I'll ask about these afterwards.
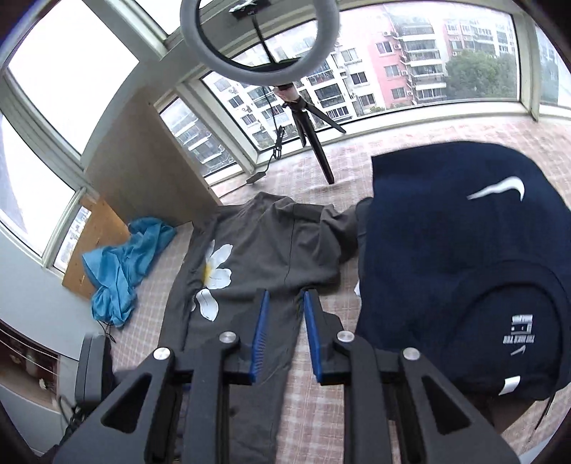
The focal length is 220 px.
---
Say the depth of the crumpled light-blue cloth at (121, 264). Roughly 67.0 cm.
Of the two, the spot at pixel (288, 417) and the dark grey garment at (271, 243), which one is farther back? The dark grey garment at (271, 243).
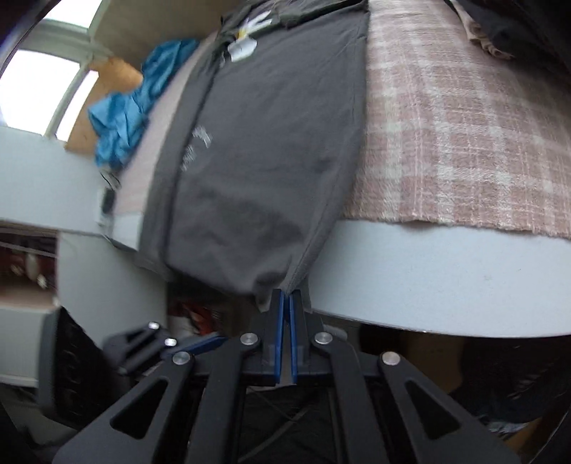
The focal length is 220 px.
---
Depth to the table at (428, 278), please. Roughly 13.0 cm.
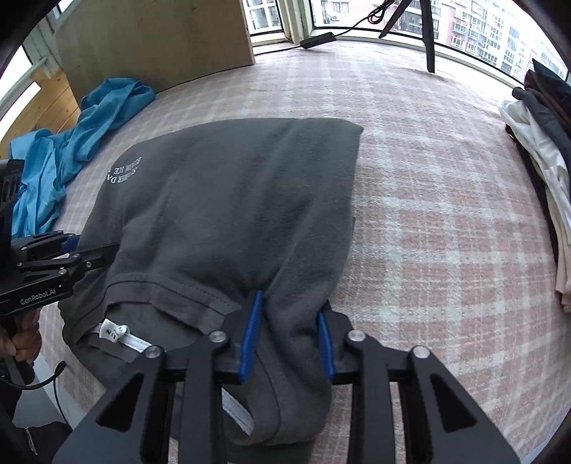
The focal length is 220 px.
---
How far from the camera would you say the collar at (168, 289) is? Roughly 12.7 cm.
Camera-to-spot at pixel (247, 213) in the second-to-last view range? Roughly 21.7 cm.
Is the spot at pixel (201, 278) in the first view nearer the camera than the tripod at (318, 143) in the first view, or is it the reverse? The tripod at (318, 143) in the first view.
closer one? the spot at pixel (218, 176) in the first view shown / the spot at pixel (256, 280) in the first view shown The spot at pixel (256, 280) in the first view shown.
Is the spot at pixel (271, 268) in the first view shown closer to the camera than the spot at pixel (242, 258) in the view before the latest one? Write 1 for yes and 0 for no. 0
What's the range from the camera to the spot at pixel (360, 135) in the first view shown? Roughly 51.8 cm.
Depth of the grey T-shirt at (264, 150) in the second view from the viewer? Roughly 22.0 cm.
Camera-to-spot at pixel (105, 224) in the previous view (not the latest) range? Roughly 60.4 cm.
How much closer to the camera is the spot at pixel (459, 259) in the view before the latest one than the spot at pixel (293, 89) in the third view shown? 12.4 cm.
